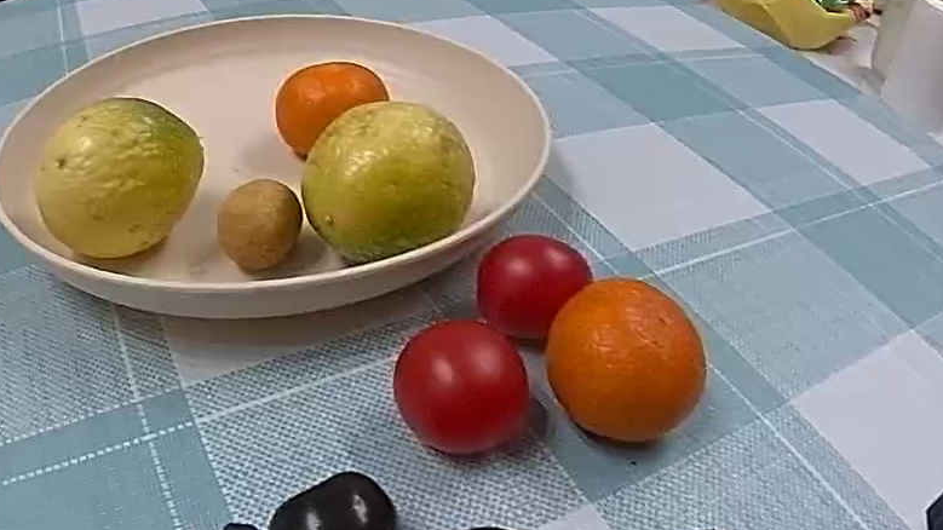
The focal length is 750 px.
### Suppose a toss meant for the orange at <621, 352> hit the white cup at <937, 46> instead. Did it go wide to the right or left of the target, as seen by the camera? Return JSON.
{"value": "right"}

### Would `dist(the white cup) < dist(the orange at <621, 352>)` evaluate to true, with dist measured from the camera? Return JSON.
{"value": "no"}

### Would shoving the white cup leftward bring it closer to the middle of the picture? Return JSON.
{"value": "yes"}

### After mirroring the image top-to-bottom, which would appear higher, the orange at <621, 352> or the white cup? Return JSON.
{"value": "the orange"}

